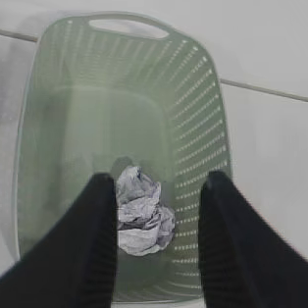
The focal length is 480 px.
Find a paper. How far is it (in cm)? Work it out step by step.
Location: (144, 213)
Endpoints: (144, 173), (147, 254)
Size in the image = √((147 - 144)² + (254 - 173)²) = 81 px
Actual size ≈ 6.6 cm
Depth = focal length × actual size / size in the image = 480 × 6.6 / 81 = 39.1 cm
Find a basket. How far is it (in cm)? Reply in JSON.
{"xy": [41, 113], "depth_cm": 42.3}
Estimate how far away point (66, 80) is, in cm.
44.0
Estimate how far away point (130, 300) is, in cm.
32.3
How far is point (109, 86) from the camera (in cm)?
45.7
